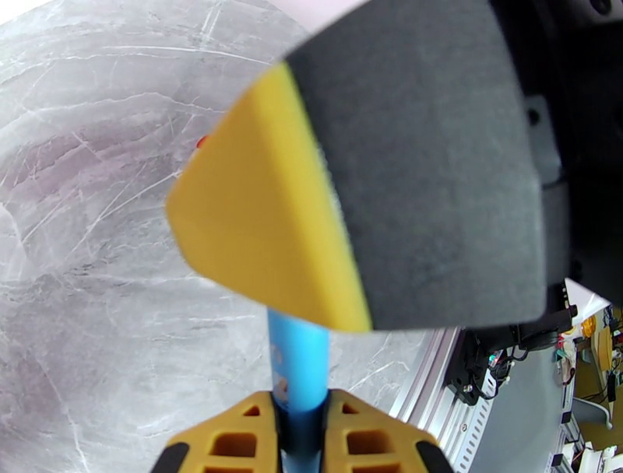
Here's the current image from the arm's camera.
- the point at (428, 175) or the point at (205, 131) in front: point at (428, 175)
- true distance the point at (368, 20) to the point at (294, 335) (centimeters): 6.1
- sensor-to-point at (368, 20) distance (centimeters): 2.9
- far object the point at (233, 313) vs the point at (294, 335): point at (233, 313)
